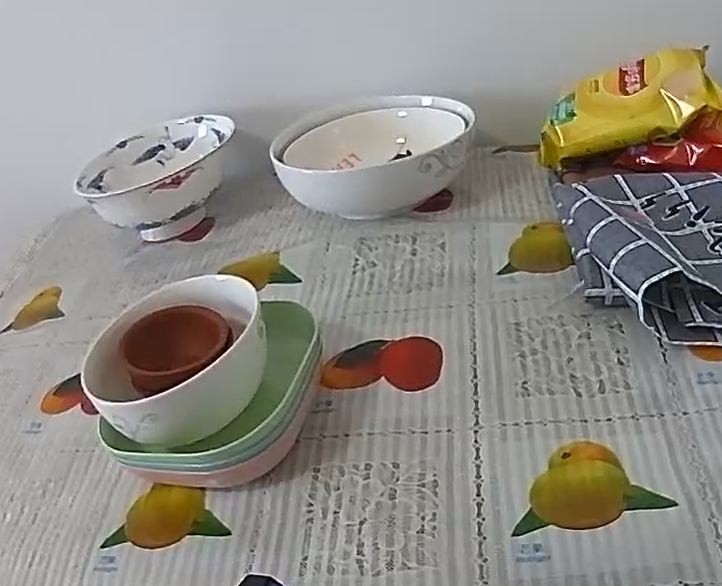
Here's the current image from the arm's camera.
For this photo, is the surface at x=568, y=259 or the surface at x=474, y=496 closer to the camera? Answer in a sentence.
I'd say the surface at x=474, y=496.

The surface at x=570, y=366 and the surface at x=168, y=108: how much farther off is the second one in metres? Answer in a sentence.
The surface at x=168, y=108 is 0.346 m farther back.

Along the viewing direction, how far away is the surface at x=159, y=210 in metres? Tell me briefly.
Estimated at 0.629 m.

